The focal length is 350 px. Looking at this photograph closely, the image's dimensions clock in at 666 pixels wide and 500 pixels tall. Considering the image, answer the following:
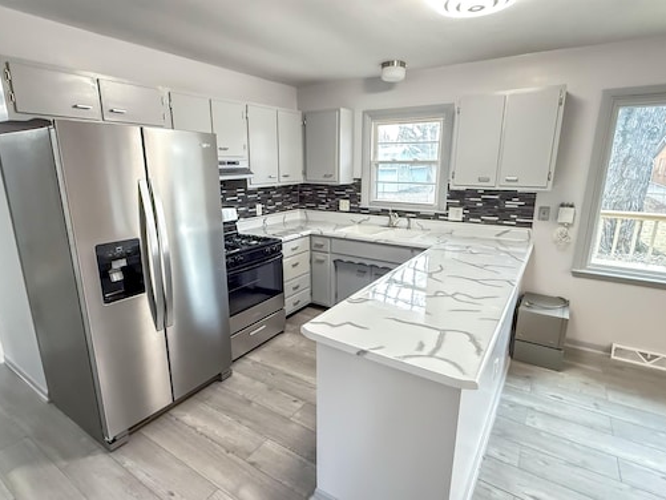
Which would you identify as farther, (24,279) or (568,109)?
(568,109)

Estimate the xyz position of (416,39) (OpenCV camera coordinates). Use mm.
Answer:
(578, -1439, 2337)

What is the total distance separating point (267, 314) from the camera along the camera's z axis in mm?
2997

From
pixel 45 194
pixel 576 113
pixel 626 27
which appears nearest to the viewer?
pixel 45 194

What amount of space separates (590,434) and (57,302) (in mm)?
3080

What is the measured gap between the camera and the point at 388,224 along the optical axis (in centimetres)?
359

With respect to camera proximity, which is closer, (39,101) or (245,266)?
(39,101)

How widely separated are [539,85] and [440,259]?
5.39 ft

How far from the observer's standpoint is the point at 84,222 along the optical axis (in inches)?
66.2

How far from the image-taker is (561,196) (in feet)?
8.86

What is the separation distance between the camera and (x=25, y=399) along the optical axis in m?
2.35

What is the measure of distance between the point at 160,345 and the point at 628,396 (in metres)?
3.04

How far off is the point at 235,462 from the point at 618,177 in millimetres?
3283

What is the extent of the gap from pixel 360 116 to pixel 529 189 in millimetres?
1798

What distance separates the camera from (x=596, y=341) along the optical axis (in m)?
2.76

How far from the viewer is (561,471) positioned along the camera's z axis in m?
1.71

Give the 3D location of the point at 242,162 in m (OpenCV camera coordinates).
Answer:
(-0.79, -0.76, 3.06)

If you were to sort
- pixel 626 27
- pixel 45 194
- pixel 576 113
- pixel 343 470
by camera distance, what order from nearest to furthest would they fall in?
pixel 343 470, pixel 45 194, pixel 626 27, pixel 576 113

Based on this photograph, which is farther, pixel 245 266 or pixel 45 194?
pixel 245 266

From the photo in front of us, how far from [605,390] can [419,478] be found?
1937mm

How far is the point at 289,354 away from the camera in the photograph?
2.85 metres

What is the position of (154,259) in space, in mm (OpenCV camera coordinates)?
(-969, 55, 1928)

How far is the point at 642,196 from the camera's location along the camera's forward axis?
8.38 ft
